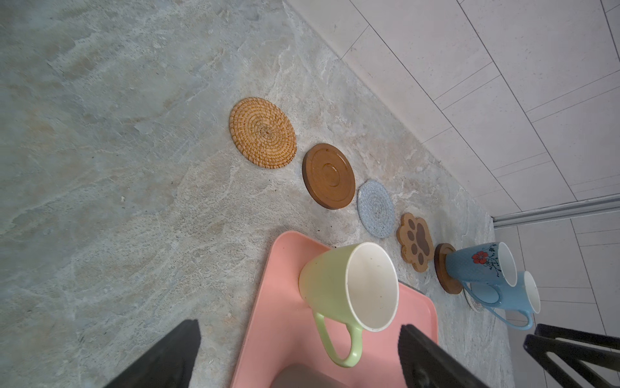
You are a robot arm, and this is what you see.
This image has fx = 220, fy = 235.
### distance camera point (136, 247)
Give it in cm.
It's roughly 21.2 cm from the lens.

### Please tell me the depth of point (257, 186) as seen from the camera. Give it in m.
Roughly 0.300 m from the viewpoint.

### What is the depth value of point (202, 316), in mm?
228 mm, roughly.

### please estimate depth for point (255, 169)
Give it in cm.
Estimated at 30.4 cm.

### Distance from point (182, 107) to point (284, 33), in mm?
Looks like 267 mm.

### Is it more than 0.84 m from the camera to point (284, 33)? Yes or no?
no

